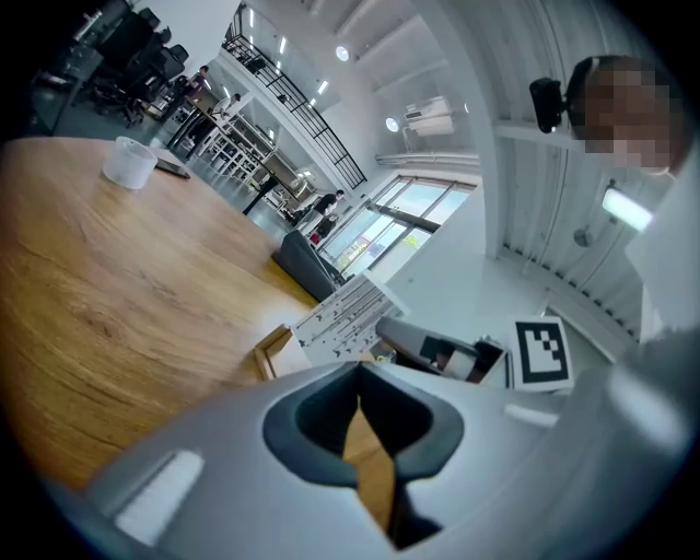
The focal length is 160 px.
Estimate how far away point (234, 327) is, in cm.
20.3
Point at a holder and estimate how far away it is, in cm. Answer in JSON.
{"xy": [269, 351], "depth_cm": 21.2}
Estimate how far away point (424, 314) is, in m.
2.460
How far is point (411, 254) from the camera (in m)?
3.550
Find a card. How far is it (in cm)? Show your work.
Position in the image: (345, 315)
Endpoints: (306, 359), (389, 290)
Span in the image = sqrt((389 - 306)^2 + (359 - 290)^2) = 108 px
Actual span: about 13.7 cm
Distance = focal length * actual span / span in the image = 160 * 13.7 / 108 = 20.3 cm
